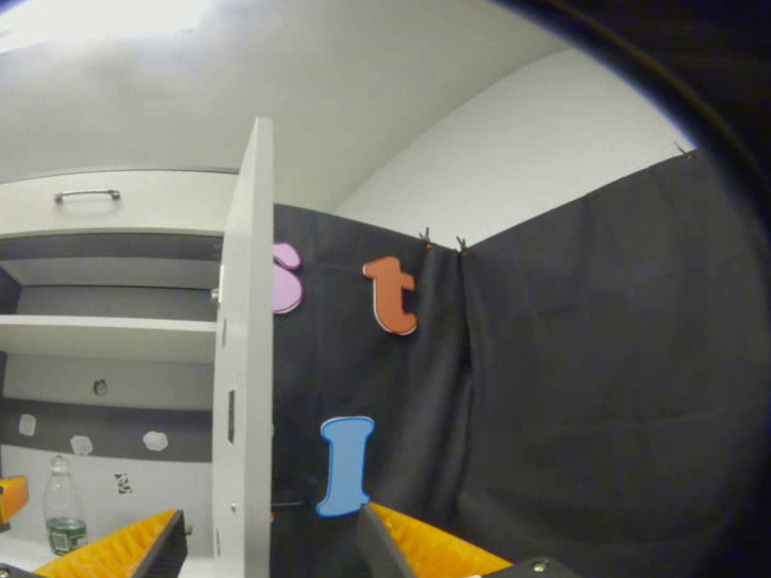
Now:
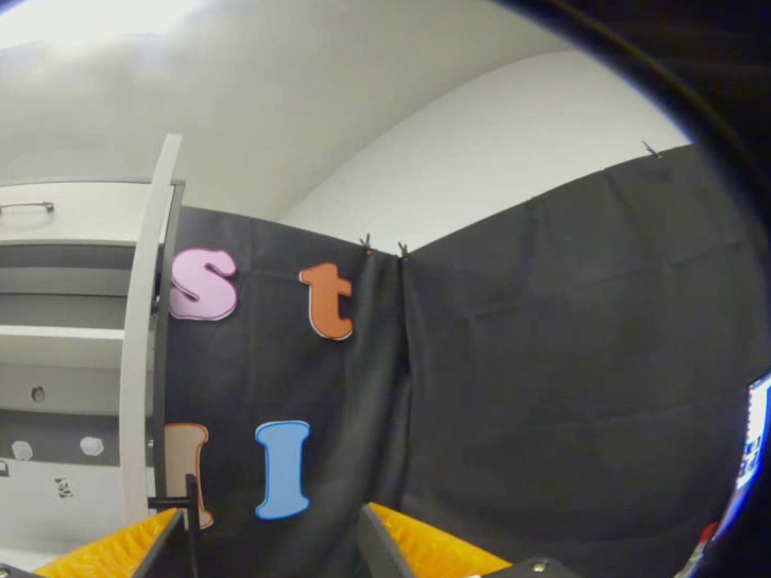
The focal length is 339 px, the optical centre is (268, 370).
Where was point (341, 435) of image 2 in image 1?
[404, 432]
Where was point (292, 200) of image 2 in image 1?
[343, 193]
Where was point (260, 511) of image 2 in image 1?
[321, 508]
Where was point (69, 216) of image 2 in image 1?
[135, 204]
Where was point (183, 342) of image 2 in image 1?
hidden
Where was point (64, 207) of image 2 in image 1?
[130, 195]
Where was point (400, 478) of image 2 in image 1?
[459, 477]
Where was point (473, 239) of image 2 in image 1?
[531, 234]
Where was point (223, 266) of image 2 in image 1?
[287, 258]
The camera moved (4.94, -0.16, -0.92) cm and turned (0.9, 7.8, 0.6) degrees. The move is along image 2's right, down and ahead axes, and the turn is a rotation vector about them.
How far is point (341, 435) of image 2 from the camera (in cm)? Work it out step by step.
In image 1: (404, 432)
Lens distortion: too large to triangulate
Depth ~ 91.7 cm
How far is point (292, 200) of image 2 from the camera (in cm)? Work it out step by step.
In image 1: (343, 193)
Lens distortion: too large to triangulate
Depth ~ 197.7 cm
